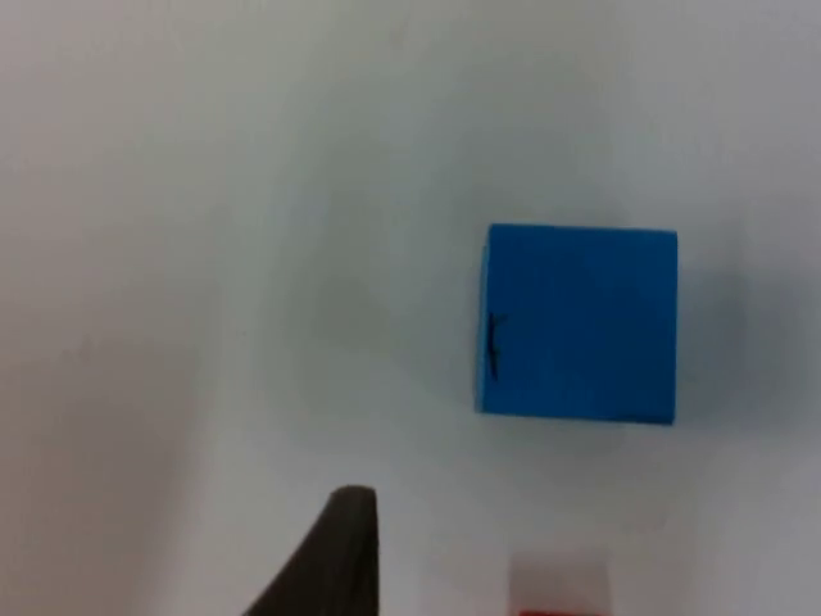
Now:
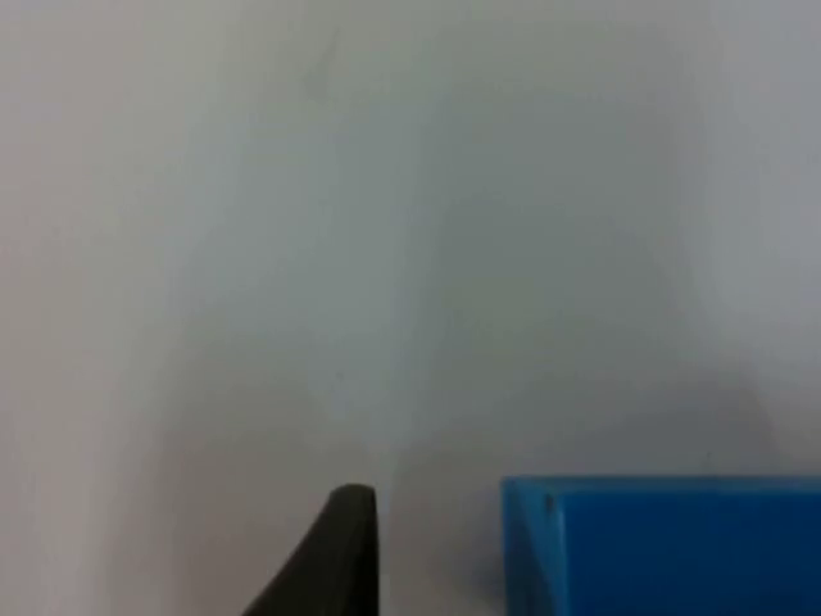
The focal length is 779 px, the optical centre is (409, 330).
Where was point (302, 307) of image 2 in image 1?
[376, 171]
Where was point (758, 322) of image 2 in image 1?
[635, 190]
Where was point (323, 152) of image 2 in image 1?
[394, 81]
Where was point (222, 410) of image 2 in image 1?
[329, 226]
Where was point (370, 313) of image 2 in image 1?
[415, 176]
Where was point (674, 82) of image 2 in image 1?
[604, 48]
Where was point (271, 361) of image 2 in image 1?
[357, 200]
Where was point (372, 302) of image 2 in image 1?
[417, 169]
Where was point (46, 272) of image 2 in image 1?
[234, 144]
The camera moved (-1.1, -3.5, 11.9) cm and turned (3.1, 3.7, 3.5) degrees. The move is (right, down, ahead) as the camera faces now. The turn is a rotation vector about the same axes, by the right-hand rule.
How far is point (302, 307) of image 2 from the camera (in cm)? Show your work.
Same point in image 1: (376, 171)
Lens distortion: small
Without the rotation = (376, 171) rotated by (-3.1, -3.7, -3.5) degrees = (318, 218)
Shift in y = 218 − 307 = -89 px
Pixels from centre = 218 − 330 = -112 px
Depth = (focal length × move down − pixels from centre × move ahead) ÷ shift = (779 × (-3.5) − (-112) × 11.9) ÷ (-89) = (-2726.5 − (-1332.8)) ÷ (-89) = -1393.7 ÷ (-89) = 15.7 cm
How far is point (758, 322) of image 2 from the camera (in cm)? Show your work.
Same point in image 1: (635, 190)
Lens distortion: small
Without the rotation = (635, 190) rotated by (-3.1, -3.7, -3.5) degrees = (572, 223)
Shift in x = 572 − 758 = -186 px
Pixels from centre = 572 − 409 = 163 px
Depth = (focal length × move right − pixels from centre × move ahead) ÷ shift = (779 × (-1.1) − 163 × 11.9) ÷ (-186) = (-856.9 − 1939.7) ÷ (-186) = -2796.6 ÷ (-186) = 15.0 cm
